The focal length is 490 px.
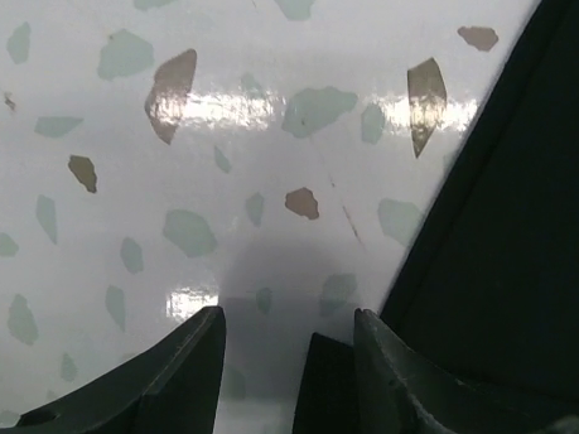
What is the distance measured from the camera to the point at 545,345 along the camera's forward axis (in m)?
0.14

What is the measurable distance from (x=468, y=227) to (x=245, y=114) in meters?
0.07

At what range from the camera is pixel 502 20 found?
0.14 metres

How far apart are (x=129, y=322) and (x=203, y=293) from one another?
27 millimetres

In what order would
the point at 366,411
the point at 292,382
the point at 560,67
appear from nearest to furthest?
1. the point at 366,411
2. the point at 560,67
3. the point at 292,382

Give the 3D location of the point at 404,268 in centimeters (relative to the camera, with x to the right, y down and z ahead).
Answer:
(3.5, 1.6, 14.7)

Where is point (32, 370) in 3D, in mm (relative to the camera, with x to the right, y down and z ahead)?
(-85, 51, 165)

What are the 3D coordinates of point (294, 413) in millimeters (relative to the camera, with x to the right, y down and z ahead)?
(2, 64, 158)

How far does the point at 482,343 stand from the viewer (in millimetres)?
147

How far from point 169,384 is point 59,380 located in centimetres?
9.7

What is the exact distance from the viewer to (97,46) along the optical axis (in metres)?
0.15

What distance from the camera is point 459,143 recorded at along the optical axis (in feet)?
0.46

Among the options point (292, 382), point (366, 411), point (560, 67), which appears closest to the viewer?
point (366, 411)

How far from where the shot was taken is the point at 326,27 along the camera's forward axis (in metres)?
0.14

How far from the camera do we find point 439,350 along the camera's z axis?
149 mm

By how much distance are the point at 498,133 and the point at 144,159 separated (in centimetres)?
10.4

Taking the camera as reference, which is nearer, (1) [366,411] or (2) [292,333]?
(1) [366,411]

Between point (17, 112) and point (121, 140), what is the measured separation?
33 mm

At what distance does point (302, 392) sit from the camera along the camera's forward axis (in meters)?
0.16

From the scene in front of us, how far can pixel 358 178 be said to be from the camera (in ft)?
0.48

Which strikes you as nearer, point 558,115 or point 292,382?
point 558,115

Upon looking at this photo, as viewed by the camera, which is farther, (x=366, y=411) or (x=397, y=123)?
(x=397, y=123)

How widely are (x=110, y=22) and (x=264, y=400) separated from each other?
0.12 metres
